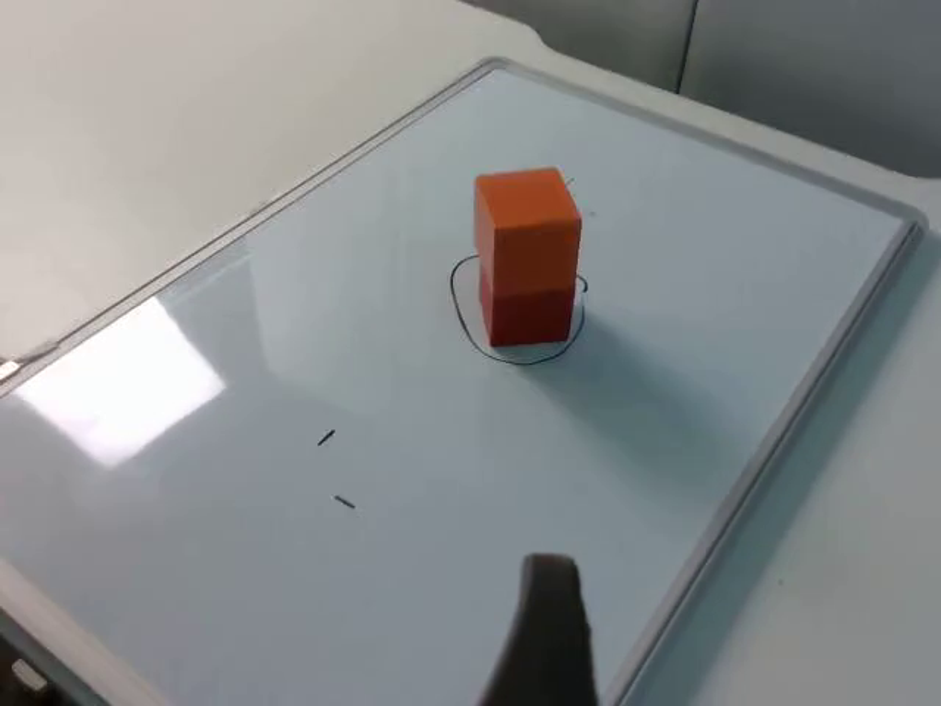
How wide does the orange cube measure, in mm?
=> 55 mm
Longest visible extent of the orange cube, in mm?
=> 105 mm
